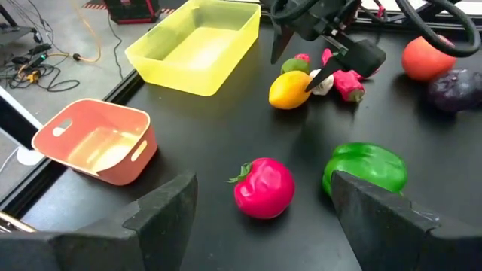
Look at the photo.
If the camera rolled a full turn around its lens axis, which side of the image would the red fruit at (x=427, y=63) be on, right or left?
(1) left
(2) right
Answer:
(2) right
A puck slides from the red fruit at (x=427, y=63) horizontally toward the right border of the image. Will it go over the image's central vertical line?
(1) yes
(2) no
Answer:
(2) no
Does `assert z(the red fruit at (x=427, y=63)) <= z(the tomato at (x=265, y=181))` pass, with z the distance along the camera's optical axis?
(1) no
(2) yes
Answer:
(1) no
If this scene were split into depth-ordered layers for compositing, would the layer for the red fruit at (x=427, y=63) sit below the layer for the green pepper at (x=364, y=159)?
(1) no
(2) yes
Answer:
(2) yes
If one person said the green pepper at (x=364, y=159) is left of the tomato at (x=265, y=181) and another said the tomato at (x=265, y=181) is left of the green pepper at (x=364, y=159), which claim would be right, the second claim or the first claim?
(1) the first claim
(2) the second claim
Answer:
(2) the second claim
Should a gripper that must stay clear of the tomato at (x=265, y=181) avoid moving right from the green pepper at (x=364, y=159), as seen by the camera?
(1) yes
(2) no
Answer:
(2) no
